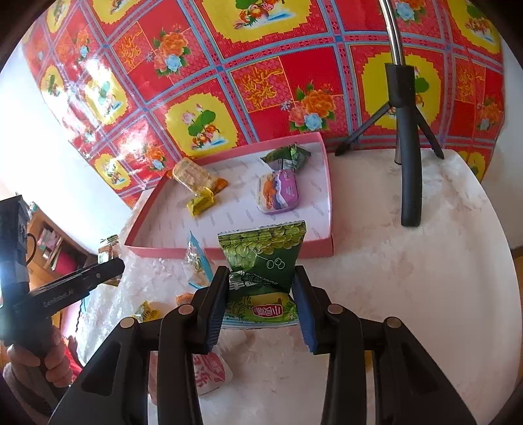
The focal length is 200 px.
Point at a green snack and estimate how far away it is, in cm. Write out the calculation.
Position in the image: (291, 157)
Opposite edges: (283, 146), (289, 169)
Apparent size = √((289 - 283)² + (169 - 146)²) = 24 px
Physical size ≈ 3.0 cm
Depth = focal length × physical size / apparent size = 200 × 3.0 / 24 = 25.0 cm
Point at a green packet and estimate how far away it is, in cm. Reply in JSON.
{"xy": [262, 256], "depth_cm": 10.3}
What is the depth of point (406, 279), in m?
0.133
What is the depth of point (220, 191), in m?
0.290
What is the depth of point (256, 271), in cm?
10.5
